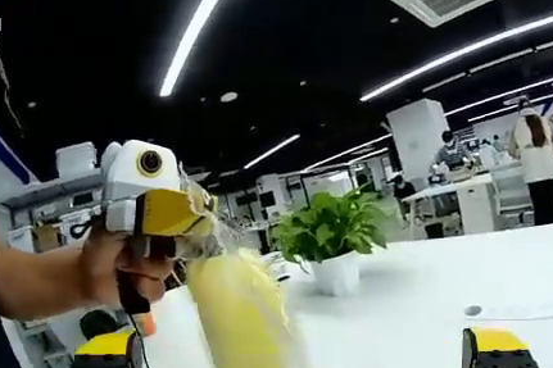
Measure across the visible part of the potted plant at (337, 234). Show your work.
Physical size ≈ 28.4 cm
Edge pixels: (310, 264), (371, 198)
Apparent size = √((371 - 310)² + (264 - 198)²) = 90 px
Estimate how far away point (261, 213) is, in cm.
596.5
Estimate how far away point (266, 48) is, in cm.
251.9
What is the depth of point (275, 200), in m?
5.843
